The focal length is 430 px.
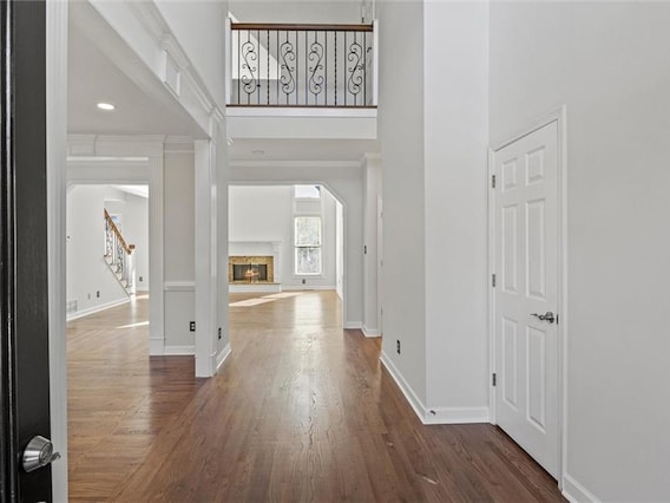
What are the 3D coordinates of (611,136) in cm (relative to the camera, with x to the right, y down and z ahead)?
(127, -53, 202)

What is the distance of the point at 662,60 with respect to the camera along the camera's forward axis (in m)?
1.75

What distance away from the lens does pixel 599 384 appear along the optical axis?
6.91 ft

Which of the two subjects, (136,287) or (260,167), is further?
(136,287)

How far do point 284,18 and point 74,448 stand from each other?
23.0ft

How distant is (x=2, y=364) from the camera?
28.1 inches

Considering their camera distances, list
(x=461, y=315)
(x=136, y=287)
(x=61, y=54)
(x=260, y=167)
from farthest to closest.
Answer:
1. (x=136, y=287)
2. (x=260, y=167)
3. (x=461, y=315)
4. (x=61, y=54)

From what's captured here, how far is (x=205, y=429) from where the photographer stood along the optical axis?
10.4 ft

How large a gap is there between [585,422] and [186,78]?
360cm

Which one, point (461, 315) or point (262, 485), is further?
point (461, 315)

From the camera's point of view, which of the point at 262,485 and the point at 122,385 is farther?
the point at 122,385

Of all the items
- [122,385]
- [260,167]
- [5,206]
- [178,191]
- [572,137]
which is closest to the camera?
[5,206]

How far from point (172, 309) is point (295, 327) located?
2.40 meters

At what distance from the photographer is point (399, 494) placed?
235 centimetres

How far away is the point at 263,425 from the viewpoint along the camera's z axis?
3234 mm

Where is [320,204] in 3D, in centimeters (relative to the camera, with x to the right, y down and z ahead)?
(-47, -146, 1350)

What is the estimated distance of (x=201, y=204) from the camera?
4.43m

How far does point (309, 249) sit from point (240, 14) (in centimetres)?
752

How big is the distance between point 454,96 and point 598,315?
6.40 feet

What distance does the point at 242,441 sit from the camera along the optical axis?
9.77 ft

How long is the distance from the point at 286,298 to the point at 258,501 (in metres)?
8.96

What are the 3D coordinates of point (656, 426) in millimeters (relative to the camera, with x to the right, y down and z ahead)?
(1281, 700, 1770)

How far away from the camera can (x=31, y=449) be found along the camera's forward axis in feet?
2.47
